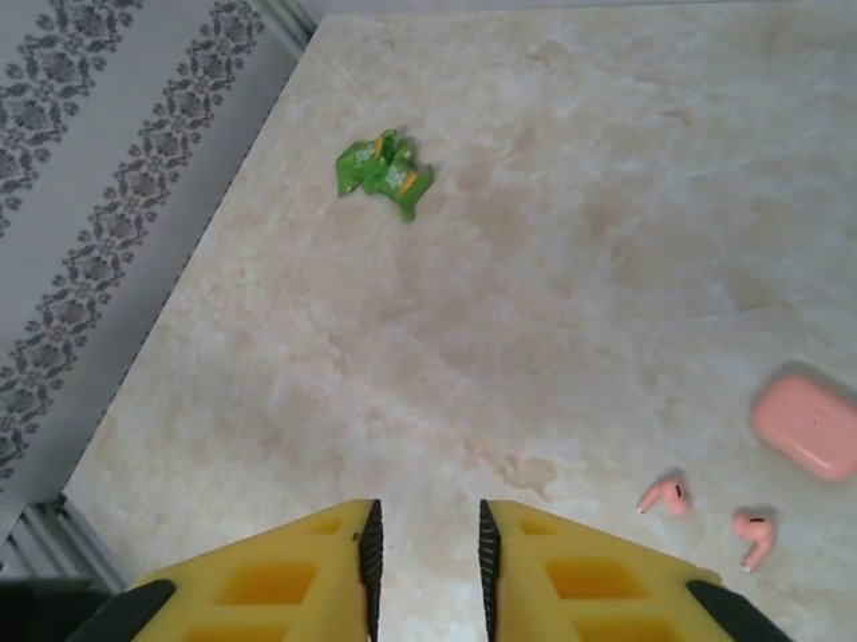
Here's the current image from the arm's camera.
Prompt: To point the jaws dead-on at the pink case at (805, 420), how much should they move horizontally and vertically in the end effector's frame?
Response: right by 21.9 centimeters, then down by 10.8 centimeters

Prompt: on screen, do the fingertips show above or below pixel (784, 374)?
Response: below

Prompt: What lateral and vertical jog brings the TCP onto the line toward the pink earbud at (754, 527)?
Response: right by 18.9 centimeters, then down by 16.4 centimeters

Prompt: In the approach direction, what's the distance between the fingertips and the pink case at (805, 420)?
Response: 17.9 centimeters

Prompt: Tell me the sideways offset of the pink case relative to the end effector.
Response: right by 21.9 centimeters

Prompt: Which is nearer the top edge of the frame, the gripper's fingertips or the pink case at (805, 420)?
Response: the pink case at (805, 420)

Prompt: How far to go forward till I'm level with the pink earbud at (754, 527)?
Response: 15.2 centimeters

